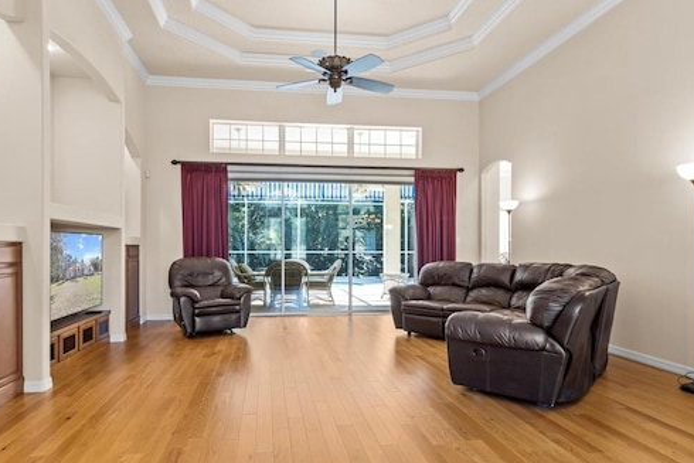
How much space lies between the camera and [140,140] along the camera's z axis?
666 centimetres

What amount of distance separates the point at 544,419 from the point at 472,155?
18.8 ft

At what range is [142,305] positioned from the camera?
266 inches

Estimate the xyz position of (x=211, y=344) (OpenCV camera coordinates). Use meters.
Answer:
(-1.60, 1.34, 5.19)

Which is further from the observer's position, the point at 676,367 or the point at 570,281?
the point at 676,367

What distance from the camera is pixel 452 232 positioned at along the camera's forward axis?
7854mm

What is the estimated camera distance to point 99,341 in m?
5.13

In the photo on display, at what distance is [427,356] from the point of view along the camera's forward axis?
15.8 feet

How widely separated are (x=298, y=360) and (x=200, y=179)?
148 inches

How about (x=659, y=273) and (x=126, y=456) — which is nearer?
(x=126, y=456)

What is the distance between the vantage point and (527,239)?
664 cm

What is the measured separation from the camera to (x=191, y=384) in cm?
365

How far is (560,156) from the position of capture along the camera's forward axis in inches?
233

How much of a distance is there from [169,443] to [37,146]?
244 centimetres

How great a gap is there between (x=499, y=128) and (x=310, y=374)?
17.2 ft

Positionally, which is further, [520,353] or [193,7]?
[193,7]

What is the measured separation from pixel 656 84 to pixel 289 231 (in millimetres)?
5079

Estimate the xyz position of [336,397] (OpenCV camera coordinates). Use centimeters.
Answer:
(-9, 127, 340)

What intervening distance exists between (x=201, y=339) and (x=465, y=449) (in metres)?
3.88

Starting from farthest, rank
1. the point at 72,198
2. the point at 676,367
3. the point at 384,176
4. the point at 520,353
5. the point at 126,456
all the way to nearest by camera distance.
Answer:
the point at 384,176, the point at 72,198, the point at 676,367, the point at 520,353, the point at 126,456

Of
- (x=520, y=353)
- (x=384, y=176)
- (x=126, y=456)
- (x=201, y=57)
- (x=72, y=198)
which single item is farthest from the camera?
(x=384, y=176)

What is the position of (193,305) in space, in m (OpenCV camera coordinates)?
(-1.94, 0.93, 5.54)

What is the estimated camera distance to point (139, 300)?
6737mm
